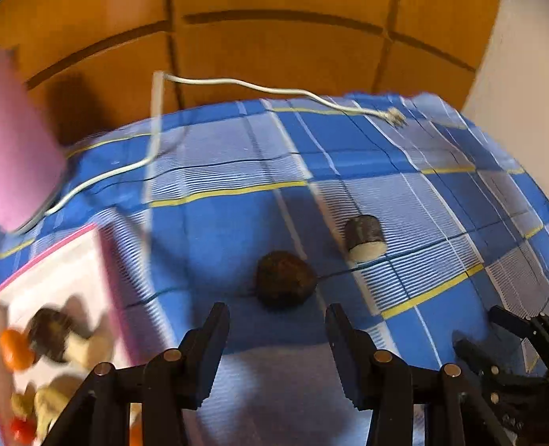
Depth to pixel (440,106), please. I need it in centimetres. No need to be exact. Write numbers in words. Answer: Forty-six centimetres.
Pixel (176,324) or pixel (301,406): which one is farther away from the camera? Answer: Pixel (176,324).
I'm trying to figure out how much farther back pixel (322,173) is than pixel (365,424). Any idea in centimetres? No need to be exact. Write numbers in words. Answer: Sixteen centimetres.
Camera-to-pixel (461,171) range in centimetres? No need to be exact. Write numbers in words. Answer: Thirty-two centimetres.
